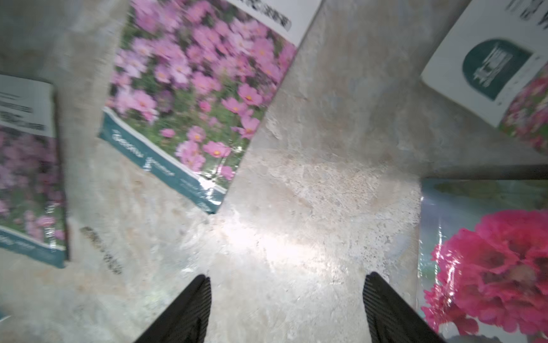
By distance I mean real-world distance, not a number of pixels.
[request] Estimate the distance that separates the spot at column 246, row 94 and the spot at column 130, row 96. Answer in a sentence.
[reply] That's roughly 95 millimeters.
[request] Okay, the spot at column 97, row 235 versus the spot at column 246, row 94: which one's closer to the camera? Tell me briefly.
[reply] The spot at column 246, row 94, I think.
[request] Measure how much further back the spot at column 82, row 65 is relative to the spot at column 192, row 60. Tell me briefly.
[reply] 25 millimeters, approximately.
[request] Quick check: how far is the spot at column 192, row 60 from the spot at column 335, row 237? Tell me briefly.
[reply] Close to 151 millimeters.
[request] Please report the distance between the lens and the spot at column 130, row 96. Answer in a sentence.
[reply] It's roughly 166 millimeters from the lens.
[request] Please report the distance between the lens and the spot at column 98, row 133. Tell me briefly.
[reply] Estimated at 181 millimeters.
